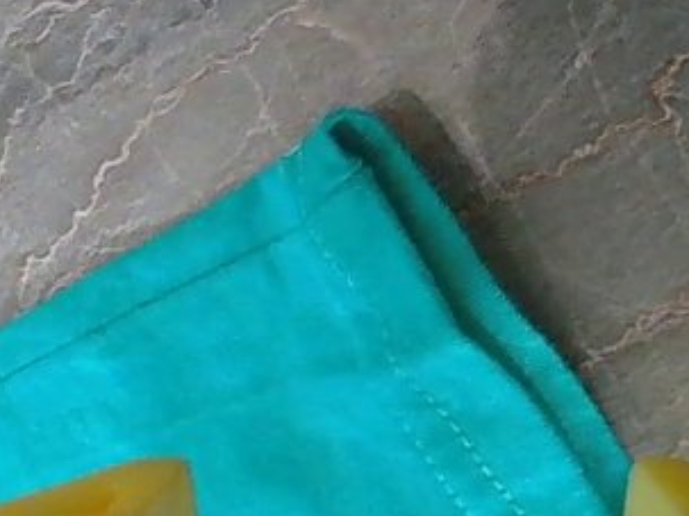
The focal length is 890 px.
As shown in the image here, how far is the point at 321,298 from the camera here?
0.407 feet

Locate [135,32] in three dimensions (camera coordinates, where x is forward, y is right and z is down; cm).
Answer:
(12.8, -3.0, -3.3)

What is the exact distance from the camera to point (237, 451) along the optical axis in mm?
137

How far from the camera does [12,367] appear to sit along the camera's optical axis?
14.5 centimetres

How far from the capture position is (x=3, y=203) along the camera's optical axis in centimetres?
14.2

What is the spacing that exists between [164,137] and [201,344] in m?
0.03

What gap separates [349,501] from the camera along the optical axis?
0.442 ft

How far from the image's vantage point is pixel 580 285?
12.0 cm

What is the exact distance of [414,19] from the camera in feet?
0.38

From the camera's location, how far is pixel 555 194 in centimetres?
11.8

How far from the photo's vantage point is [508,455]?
12.4 centimetres

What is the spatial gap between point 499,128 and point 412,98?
12mm

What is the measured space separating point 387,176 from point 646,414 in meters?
0.05

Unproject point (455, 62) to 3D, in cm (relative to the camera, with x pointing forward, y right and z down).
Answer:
(11.7, 1.5, -2.6)

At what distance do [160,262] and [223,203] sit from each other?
0.045 ft

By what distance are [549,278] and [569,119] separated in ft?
0.07

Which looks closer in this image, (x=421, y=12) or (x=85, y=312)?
(x=421, y=12)

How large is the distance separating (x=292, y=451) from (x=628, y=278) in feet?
0.18

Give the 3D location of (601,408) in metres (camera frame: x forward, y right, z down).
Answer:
(0.123, 0.036, 0.021)

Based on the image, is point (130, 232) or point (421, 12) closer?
point (421, 12)
